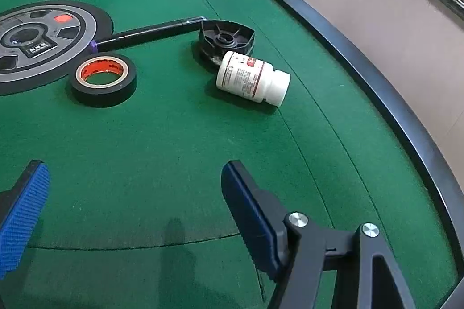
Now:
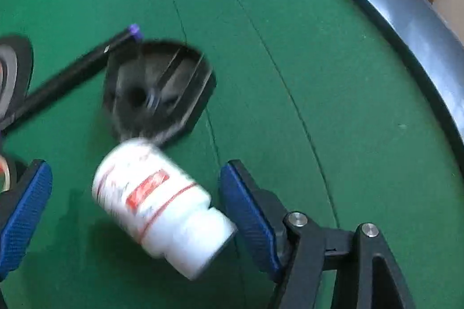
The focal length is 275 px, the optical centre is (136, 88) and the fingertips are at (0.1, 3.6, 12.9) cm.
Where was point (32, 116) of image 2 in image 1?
[125, 46]
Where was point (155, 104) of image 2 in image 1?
[232, 43]
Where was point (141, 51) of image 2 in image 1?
[218, 25]
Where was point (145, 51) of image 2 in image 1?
[220, 26]
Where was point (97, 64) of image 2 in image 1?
[178, 29]
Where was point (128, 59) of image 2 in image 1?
[207, 29]
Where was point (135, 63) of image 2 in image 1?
[213, 30]
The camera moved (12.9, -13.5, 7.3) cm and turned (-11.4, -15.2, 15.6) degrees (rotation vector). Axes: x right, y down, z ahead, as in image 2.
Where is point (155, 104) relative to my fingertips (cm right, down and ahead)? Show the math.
Same point in image 1: (232, 43)
Lens distortion: small
With the camera's turn undone = (232, 43) rotated by (11.4, 15.2, -15.6) degrees = (306, -68)
Shift in y = -68 - 104 = -172 px
Pixels from centre = -68 - 88 = -156 px
Depth = (focal length * move down - pixels from centre * move ahead) / shift = (275 * (-13.5) - (-156) * 7.3) / (-172) = (-3712.5 - (-1138.8)) / (-172) = -2573.7 / (-172) = 15.0 cm
Right of the camera = (x - centre x) * depth / focal length = (155 - 136) * 15.0 / 275 = 1.0 cm
Down from the camera = (y - centre y) * depth / focal length = (104 - 88) * 15.0 / 275 = 0.9 cm
Offset = (right, down, depth) - fingertips = (1.0, 0.9, 15.0) - (0.1, 3.6, 12.9) = (0.9, -2.7, 2.1) cm
Would the fingertips close on that exact spot? no
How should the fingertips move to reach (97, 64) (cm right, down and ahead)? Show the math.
Same point in image 1: (178, 29)
Lens distortion: small
With the camera's turn undone = (178, 29) rotated by (11.4, 15.2, -15.6) degrees = (234, -60)
Shift in x = 234 - 97 = 137 px
Pixels from centre = 234 - 136 = 98 px
Depth = (focal length * move right - pixels from centre * move ahead) / shift = (275 * 12.9 - 98 * 7.3) / 137 = (3547.5 - 715.4) / 137 = 2832.1 / 137 = 20.7 cm
Right of the camera = (x - centre x) * depth / focal length = (97 - 136) * 20.7 / 275 = -2.9 cm
Down from the camera = (y - centre y) * depth / focal length = (64 - 88) * 20.7 / 275 = -1.8 cm
Offset = (right, down, depth) - fingertips = (-2.9, -1.8, 20.7) - (0.1, 3.6, 12.9) = (-3.0, -5.4, 7.8) cm
Would the fingertips close on that exact spot? no
